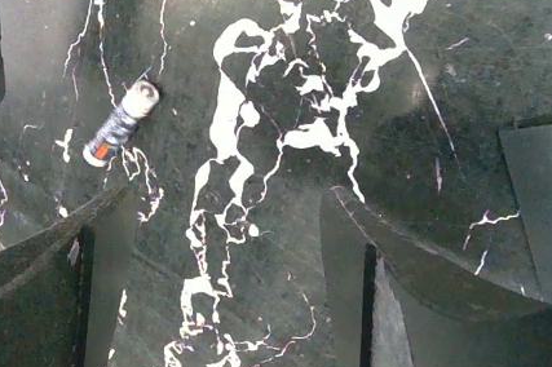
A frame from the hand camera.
**Question:** Which way should the end effector shift to line up with the battery located at (x=140, y=101), left or right?
**Answer:** Left.

**Question:** Moving forward 4 cm along where it's aimed, does the hand stay short of the battery located at (x=140, y=101)?
**Answer:** Yes.

